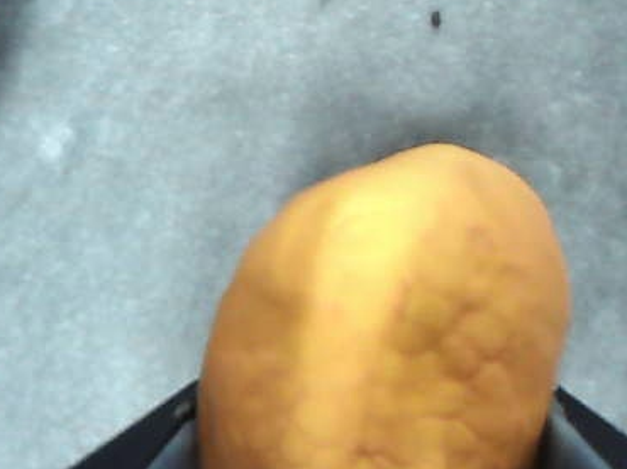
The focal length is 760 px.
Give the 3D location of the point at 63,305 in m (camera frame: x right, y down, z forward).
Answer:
(-0.056, 0.016, 0.176)

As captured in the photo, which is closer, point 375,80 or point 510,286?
point 510,286

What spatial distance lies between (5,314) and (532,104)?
0.411ft

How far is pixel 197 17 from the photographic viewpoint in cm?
17.1

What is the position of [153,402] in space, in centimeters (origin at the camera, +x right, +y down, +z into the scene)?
(-3.5, 3.7, 17.2)

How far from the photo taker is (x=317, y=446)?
0.093 m

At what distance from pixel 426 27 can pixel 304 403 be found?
0.324 feet

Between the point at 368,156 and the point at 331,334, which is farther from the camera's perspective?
the point at 368,156

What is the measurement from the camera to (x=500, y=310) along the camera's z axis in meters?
0.100

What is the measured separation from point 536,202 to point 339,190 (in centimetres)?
3.2

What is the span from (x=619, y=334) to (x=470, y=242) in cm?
7.3

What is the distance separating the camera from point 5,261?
0.178 metres

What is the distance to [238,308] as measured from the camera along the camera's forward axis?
4.21 inches

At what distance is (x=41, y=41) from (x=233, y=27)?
0.043 metres

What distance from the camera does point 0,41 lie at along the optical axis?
0.585 ft

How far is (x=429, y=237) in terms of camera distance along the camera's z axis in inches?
3.92

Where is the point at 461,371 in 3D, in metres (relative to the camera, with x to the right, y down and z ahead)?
(0.019, 0.018, 0.096)

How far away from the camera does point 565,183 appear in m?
0.159

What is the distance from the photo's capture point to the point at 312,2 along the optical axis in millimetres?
167

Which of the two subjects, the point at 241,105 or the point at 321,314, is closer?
the point at 321,314

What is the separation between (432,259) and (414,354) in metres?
0.013
